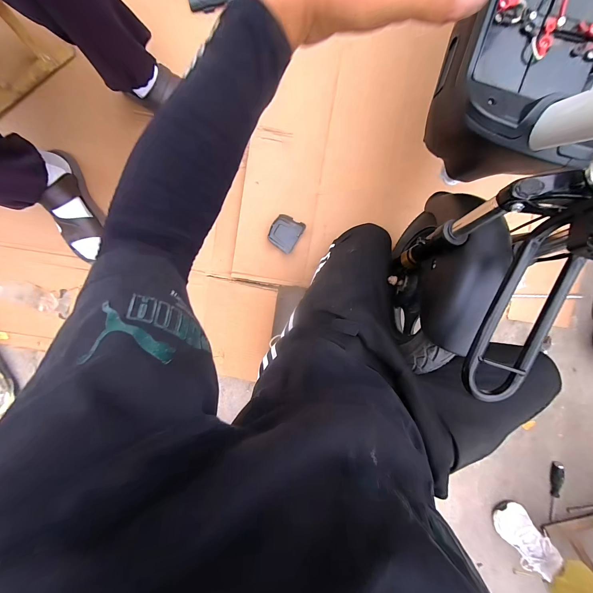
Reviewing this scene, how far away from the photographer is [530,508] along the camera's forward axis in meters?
0.872

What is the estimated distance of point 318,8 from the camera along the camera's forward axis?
0.194 m

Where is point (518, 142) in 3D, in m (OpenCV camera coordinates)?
(0.320, -0.222, 0.397)

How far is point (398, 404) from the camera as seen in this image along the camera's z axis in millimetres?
487

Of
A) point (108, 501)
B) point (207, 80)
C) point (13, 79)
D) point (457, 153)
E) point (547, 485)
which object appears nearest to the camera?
point (108, 501)

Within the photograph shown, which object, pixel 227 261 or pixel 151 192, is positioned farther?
pixel 227 261

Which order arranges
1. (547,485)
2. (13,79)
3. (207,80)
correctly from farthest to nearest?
1. (547,485)
2. (13,79)
3. (207,80)

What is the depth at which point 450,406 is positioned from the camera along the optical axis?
0.523m

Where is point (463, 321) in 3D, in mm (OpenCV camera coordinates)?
(263, 40, 435)

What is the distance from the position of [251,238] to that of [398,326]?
43.2 centimetres

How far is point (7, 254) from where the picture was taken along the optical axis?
0.781 metres

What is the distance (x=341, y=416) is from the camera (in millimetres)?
461

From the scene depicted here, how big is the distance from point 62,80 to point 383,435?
1.175 metres

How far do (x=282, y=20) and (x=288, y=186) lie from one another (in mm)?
542

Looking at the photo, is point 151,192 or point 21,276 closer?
point 151,192

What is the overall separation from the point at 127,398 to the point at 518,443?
1.112 m

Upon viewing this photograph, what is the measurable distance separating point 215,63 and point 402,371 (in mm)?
508

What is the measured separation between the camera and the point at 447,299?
0.445 m

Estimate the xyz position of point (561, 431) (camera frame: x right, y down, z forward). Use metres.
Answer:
(0.828, 0.421, 0.860)

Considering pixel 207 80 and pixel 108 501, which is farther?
pixel 207 80

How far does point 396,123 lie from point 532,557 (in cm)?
131.5

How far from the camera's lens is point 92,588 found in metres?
0.099

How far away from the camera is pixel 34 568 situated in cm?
9.6
